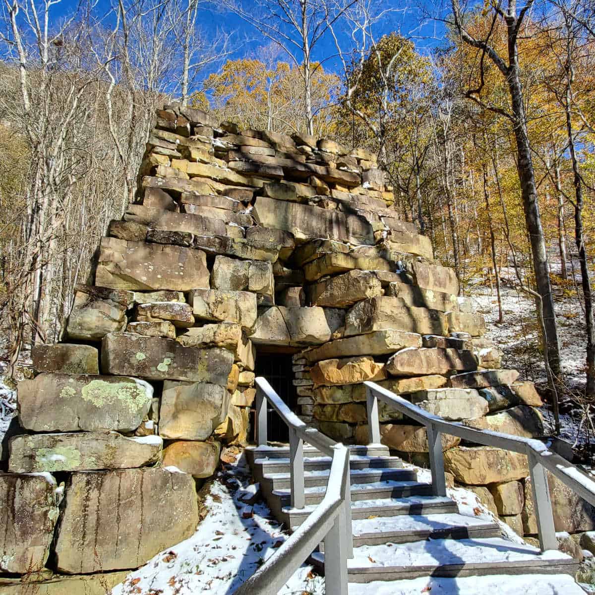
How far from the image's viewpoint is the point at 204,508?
4.16 meters

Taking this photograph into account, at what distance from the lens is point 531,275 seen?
14852 millimetres

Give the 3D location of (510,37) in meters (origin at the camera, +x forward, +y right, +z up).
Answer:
(8.66, 4.35, 5.30)

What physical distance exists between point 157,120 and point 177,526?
604 cm

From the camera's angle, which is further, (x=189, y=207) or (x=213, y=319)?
(x=189, y=207)

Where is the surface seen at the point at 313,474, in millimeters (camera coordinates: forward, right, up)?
(4434, 168, -1845)

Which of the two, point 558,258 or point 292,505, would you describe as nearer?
point 292,505

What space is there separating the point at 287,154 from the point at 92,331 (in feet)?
16.3

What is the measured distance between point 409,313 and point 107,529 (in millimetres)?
4401

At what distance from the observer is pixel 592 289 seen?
13.2 m

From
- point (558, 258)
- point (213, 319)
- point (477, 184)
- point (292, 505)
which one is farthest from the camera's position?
point (558, 258)

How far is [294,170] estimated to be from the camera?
25.1 ft

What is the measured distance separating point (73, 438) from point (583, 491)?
12.6 feet

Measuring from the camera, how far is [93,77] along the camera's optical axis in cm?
1092

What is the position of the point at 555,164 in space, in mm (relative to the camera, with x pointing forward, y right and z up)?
(9047, 5487, 2836)

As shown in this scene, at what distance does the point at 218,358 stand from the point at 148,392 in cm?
78

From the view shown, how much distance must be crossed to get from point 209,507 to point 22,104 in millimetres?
10807

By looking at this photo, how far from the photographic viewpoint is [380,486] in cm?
438

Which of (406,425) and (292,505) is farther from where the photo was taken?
(406,425)

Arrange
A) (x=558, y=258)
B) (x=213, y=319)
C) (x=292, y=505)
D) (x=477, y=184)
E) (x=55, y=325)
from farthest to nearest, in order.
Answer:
(x=558, y=258), (x=477, y=184), (x=55, y=325), (x=213, y=319), (x=292, y=505)

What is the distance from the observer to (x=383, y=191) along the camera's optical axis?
8484 mm

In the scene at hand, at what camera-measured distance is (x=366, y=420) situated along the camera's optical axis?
576 centimetres

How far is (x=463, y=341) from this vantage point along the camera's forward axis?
6.25 meters
